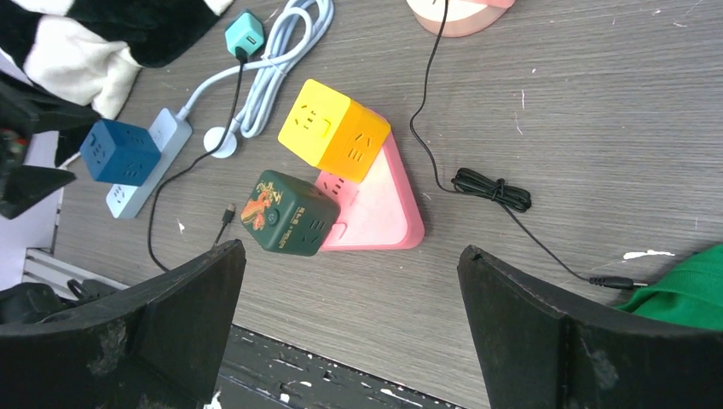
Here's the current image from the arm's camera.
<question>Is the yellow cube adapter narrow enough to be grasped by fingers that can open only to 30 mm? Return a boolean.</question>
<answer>false</answer>
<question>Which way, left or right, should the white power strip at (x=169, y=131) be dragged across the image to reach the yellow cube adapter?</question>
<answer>right</answer>
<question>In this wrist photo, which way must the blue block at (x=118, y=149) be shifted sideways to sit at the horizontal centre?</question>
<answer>right</answer>
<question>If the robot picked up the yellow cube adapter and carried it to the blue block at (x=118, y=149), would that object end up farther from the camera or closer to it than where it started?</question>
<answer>farther</answer>
